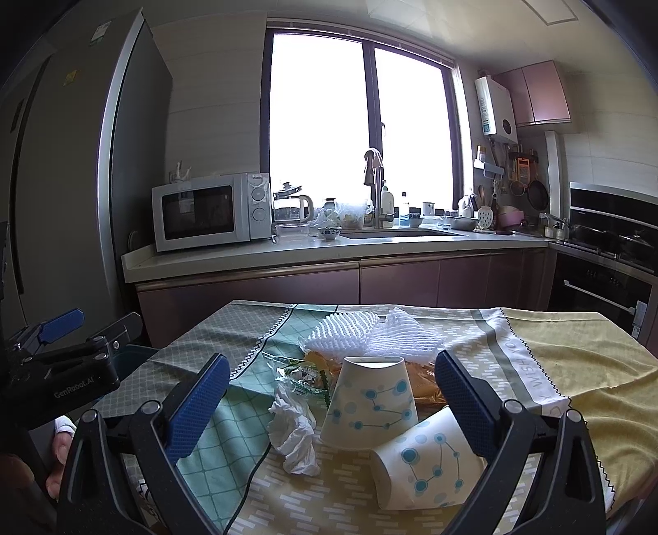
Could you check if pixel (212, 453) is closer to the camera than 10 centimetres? no
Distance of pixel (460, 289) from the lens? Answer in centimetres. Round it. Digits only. 98
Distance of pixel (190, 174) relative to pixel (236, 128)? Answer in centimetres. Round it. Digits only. 35
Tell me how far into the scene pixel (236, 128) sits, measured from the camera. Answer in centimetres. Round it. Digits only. 103
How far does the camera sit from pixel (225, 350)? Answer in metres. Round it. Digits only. 0.36
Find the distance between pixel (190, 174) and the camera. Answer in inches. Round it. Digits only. 36
